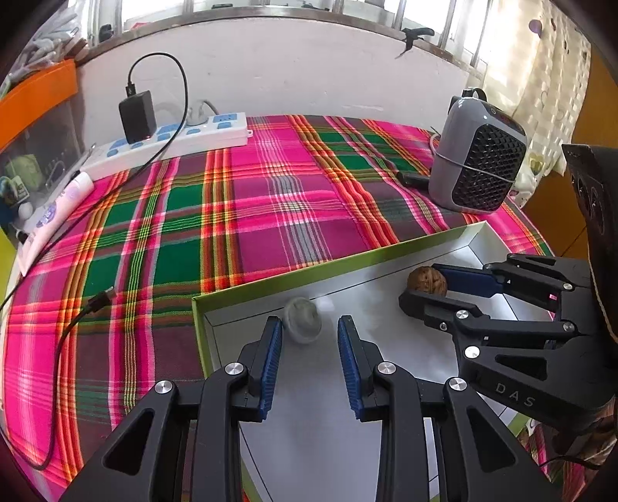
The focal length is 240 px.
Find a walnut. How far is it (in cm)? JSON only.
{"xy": [427, 281], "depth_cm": 14.0}
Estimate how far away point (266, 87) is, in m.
0.355
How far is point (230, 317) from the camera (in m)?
0.129
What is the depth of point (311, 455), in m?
0.092
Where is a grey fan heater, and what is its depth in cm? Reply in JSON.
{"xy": [475, 166], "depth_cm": 17.8}
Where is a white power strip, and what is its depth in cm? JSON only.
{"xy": [212, 134], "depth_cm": 24.4}
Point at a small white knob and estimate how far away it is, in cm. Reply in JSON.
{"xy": [303, 321], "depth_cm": 12.5}
